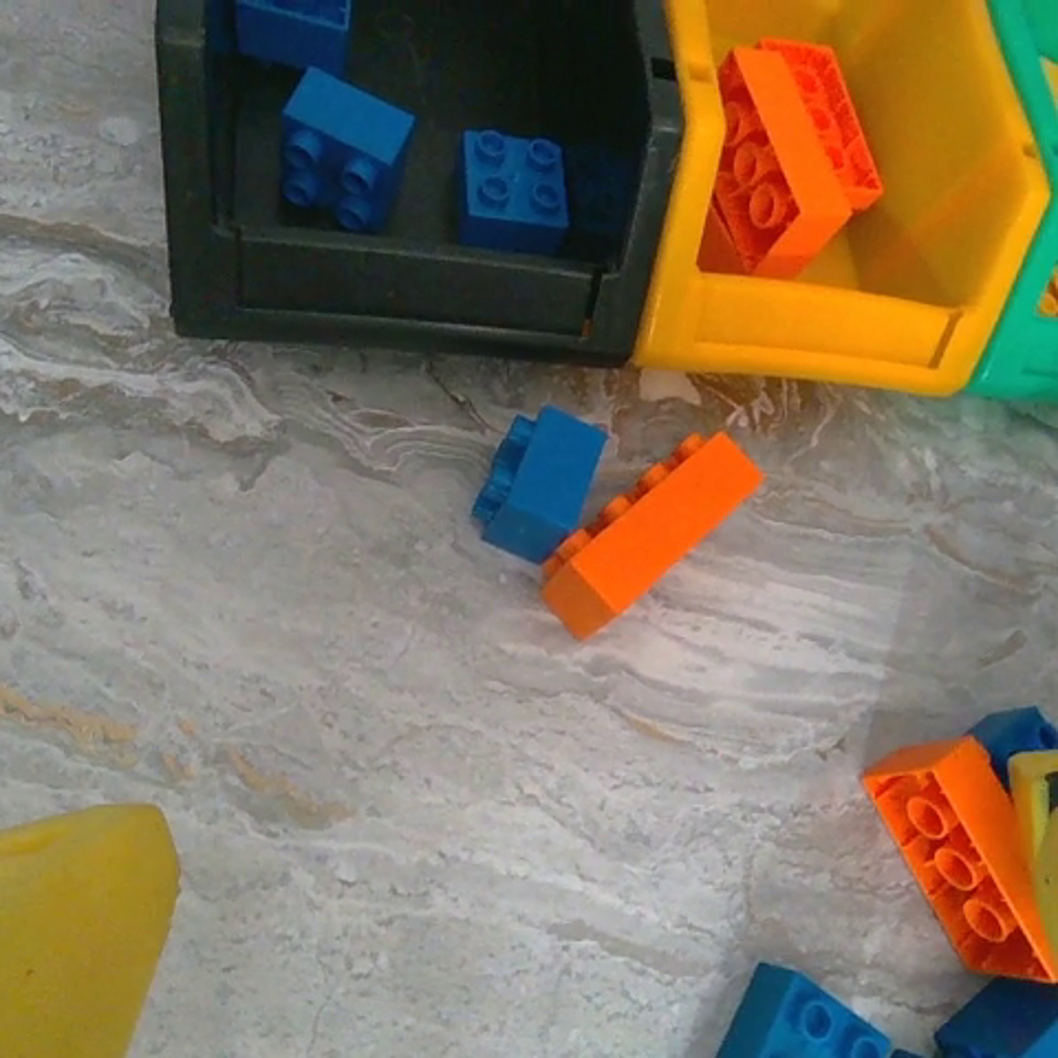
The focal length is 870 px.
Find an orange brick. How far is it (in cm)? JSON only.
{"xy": [609, 563], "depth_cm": 22.3}
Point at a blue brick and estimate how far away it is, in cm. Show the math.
Position in the image: (344, 137)
Edges: (283, 126), (398, 181)
Span in the image = sqrt((398 - 283)^2 + (181 - 126)^2) = 127 px
Actual span: about 3.3 cm
Distance from the camera = focal length * actual span / span in the image = 870 * 3.3 / 127 = 22.6 cm
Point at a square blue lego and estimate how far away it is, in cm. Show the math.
Position in the image: (530, 501)
Edges: (509, 552), (568, 414)
Span in the image = sqrt((568 - 509)^2 + (552 - 414)^2) = 150 px
Actual span: about 4.2 cm
Distance from the camera = focal length * actual span / span in the image = 870 * 4.2 / 150 = 24.4 cm
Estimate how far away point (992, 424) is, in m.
0.331
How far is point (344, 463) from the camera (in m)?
0.241
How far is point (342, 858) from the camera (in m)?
0.209
